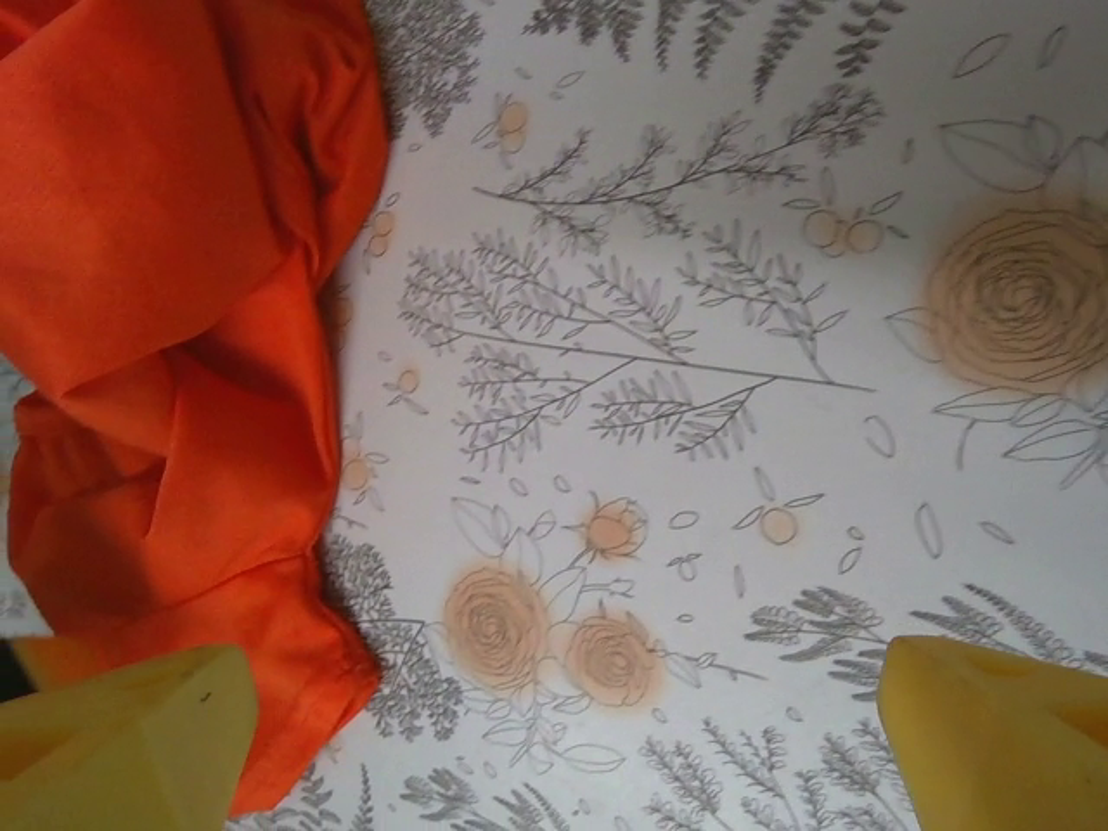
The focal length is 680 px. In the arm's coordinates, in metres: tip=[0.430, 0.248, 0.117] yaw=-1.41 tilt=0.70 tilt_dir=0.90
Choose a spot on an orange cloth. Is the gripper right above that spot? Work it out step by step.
Orange cloth: pixel (194, 148)
Where the gripper would land: (747, 566)
Gap right in the image ≈ -0.132 m
Gap up in the image ≈ 0.118 m
Image right, in the arm's axes = (cos(yaw), sin(yaw)) = (cos(-1.41), sin(-1.41)) = (0.160, -0.987)
Image up, in the arm's axes = (-sin(yaw), cos(yaw)) = (0.987, 0.160)
Move = gap right × image right + gap up × image up = -0.132 × (0.160, -0.987) + 0.118 × (0.987, 0.160) = (0.095, 0.149) m
New position = tip + move = (0.430, 0.248) + (0.095, 0.149) = (0.525, 0.397) m
Distance to move = √(0.095² + 0.149²) = 0.177 m
Lined up (within 0.02 m)? 0.177 ≥ 0.02, so no
